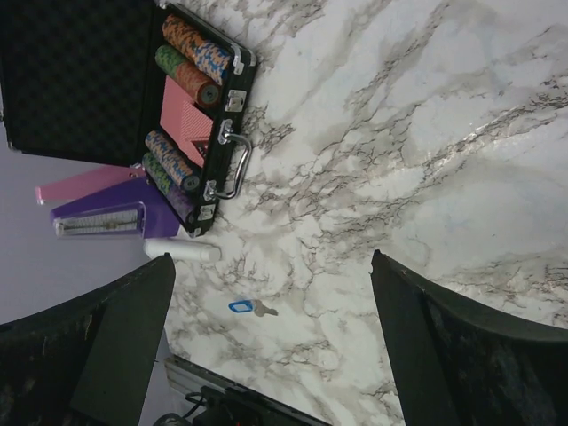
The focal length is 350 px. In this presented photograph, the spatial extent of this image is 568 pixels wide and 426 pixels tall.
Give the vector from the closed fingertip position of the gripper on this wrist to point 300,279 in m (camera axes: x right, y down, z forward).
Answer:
(0.024, 0.062, 0.296)

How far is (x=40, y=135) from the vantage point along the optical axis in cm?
58.3

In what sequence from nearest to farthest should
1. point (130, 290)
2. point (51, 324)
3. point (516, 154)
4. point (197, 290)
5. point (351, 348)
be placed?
point (51, 324) → point (130, 290) → point (516, 154) → point (351, 348) → point (197, 290)

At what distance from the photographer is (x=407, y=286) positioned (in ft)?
0.342

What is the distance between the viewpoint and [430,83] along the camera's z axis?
28.7cm

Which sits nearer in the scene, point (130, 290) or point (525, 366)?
point (525, 366)

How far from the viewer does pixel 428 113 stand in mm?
293

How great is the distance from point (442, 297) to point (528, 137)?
0.213 meters

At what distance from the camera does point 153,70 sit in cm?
56.6

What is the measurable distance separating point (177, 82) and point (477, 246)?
0.440m

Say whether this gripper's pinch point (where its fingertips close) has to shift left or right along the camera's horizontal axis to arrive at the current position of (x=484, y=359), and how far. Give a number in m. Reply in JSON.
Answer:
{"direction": "right", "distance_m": 0.043}

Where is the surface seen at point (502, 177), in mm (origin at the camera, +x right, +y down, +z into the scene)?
(163, -28, 260)

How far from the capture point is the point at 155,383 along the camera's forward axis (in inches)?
33.60

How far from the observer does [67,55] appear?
52.7 centimetres

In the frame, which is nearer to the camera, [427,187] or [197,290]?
[427,187]

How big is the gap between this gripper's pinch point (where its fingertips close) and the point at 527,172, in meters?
0.211

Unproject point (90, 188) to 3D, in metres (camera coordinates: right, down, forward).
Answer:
(-0.374, -0.050, 0.662)

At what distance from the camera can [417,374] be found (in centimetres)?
9.8

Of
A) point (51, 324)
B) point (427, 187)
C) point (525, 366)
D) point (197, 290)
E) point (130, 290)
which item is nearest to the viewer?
point (525, 366)

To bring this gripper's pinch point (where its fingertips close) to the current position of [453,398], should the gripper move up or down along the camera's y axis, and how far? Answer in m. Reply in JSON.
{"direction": "down", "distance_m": 0.022}

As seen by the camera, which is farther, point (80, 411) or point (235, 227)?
point (235, 227)

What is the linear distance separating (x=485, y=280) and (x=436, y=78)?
0.170m

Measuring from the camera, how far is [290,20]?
0.385 m

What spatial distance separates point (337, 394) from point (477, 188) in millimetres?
304

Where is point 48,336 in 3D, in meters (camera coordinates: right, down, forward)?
(-0.048, 0.025, 0.070)

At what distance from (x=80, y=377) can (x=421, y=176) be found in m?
0.290

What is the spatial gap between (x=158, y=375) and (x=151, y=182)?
1.693 ft
